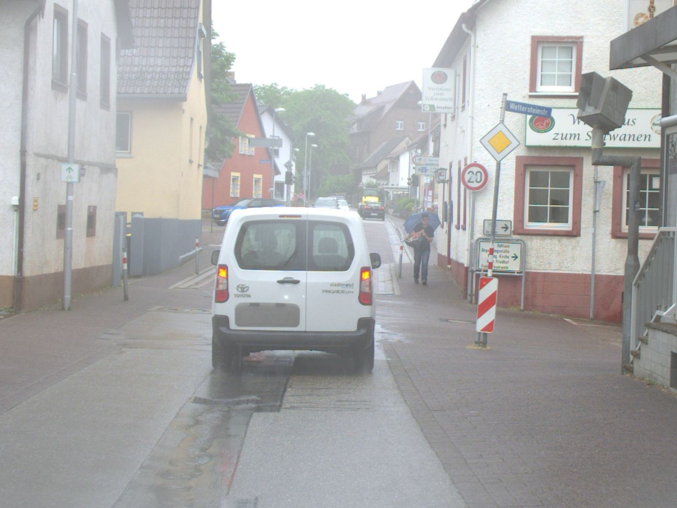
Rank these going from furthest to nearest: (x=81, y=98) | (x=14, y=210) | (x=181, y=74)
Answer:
1. (x=181, y=74)
2. (x=81, y=98)
3. (x=14, y=210)

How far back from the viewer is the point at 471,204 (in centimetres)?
3663

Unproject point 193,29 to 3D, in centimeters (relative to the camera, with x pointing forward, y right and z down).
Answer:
(4103, -394, -607)

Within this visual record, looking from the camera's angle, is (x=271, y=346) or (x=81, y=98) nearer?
(x=271, y=346)

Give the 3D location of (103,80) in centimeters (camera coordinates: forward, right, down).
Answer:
(2791, -435, -319)

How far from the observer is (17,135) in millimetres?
23805

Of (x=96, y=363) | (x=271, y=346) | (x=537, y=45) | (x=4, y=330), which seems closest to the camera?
(x=271, y=346)

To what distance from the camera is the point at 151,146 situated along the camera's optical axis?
3968cm

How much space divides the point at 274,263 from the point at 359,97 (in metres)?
5.80

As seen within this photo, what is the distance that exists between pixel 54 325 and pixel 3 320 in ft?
2.93

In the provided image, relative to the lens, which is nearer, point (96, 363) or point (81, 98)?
point (96, 363)

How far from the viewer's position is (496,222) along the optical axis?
103ft

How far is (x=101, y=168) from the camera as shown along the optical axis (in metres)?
27.8

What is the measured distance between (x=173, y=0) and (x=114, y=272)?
1397 cm

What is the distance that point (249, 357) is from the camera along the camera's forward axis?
16253mm

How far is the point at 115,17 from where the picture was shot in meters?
28.9

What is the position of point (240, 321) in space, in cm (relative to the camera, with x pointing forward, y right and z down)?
(1578, -103, 70)

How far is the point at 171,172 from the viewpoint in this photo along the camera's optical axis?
39692mm

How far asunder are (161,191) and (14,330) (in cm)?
1961

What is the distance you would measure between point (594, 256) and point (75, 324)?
12.9m

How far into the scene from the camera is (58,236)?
81.1 ft

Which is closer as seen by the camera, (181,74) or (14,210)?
(14,210)

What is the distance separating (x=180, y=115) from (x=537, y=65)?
11.7 metres
